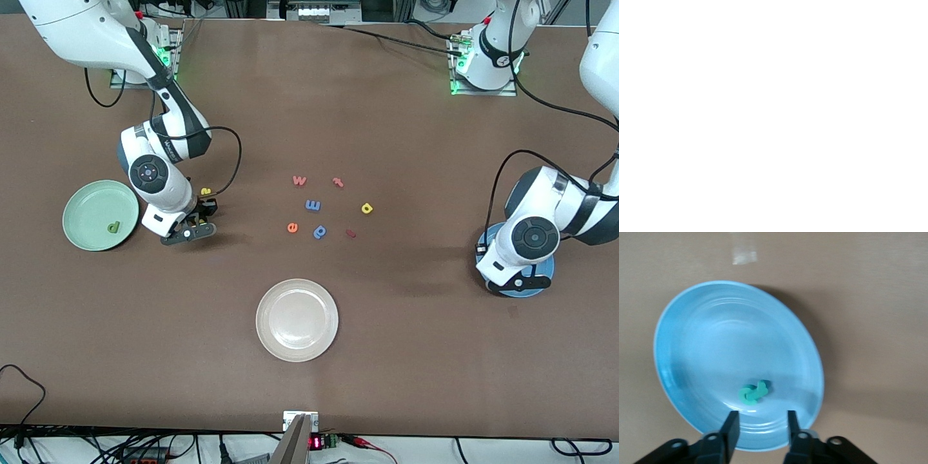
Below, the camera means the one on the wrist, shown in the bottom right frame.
The horizontal offset in the image from the tool tip to the blue plate at (691, 329) is 3.4 inches to the left.
The scene depth at the blue plate at (691, 329) is 8.4 inches.
